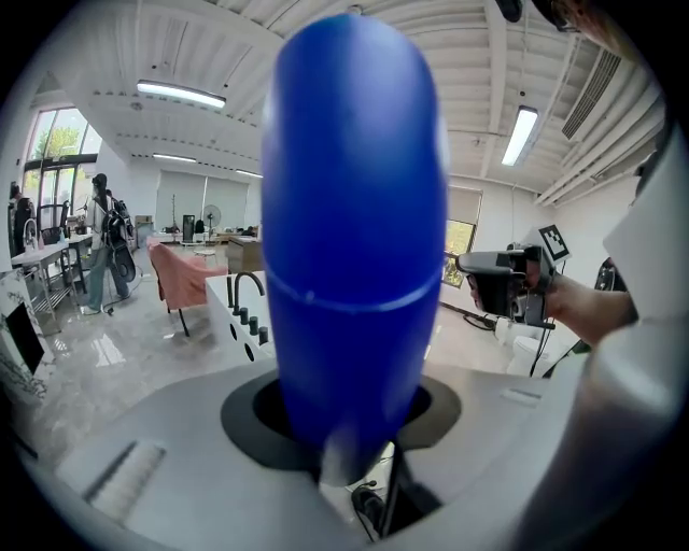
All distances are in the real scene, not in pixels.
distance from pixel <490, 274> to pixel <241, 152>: 5.47 m
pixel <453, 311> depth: 3.06 m
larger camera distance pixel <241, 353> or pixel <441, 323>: pixel <441, 323>
